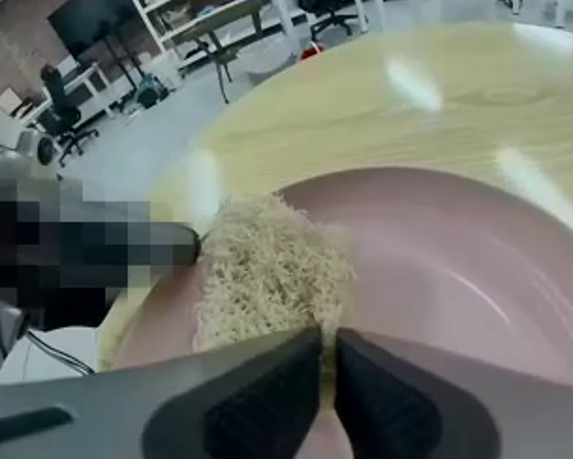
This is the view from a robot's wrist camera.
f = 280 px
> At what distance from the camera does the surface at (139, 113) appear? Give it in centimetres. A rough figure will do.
342
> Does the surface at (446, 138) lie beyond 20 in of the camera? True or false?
false
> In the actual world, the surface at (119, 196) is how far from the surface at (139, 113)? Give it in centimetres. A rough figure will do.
174
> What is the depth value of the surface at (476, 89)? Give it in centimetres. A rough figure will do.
20
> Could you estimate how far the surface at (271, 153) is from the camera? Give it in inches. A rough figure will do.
10
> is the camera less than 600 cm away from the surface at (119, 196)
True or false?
true
